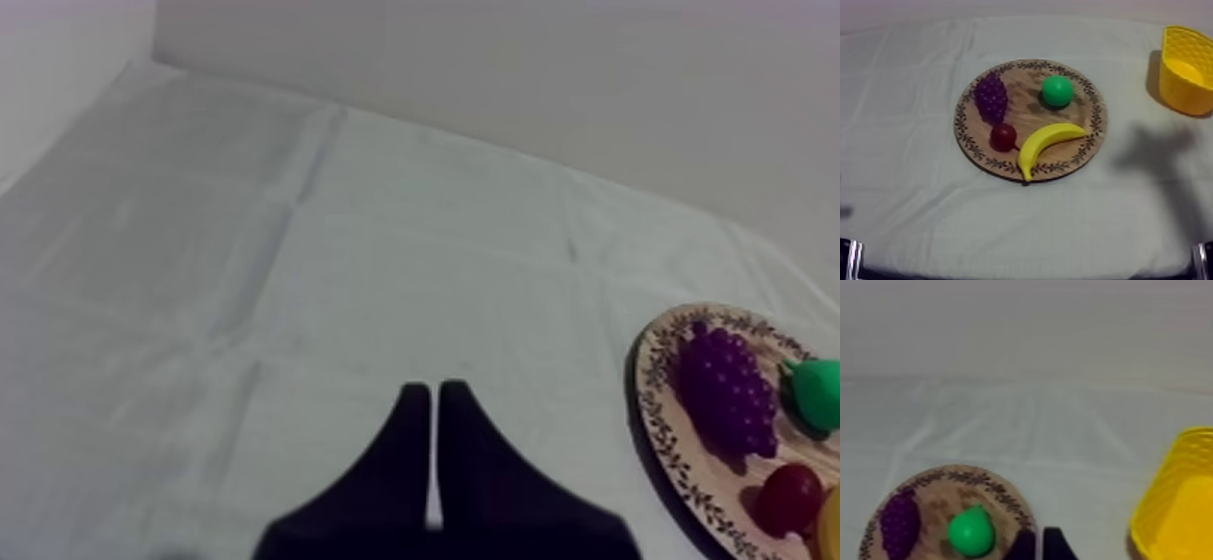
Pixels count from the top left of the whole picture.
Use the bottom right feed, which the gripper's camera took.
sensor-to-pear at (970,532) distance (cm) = 48
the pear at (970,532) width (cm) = 6
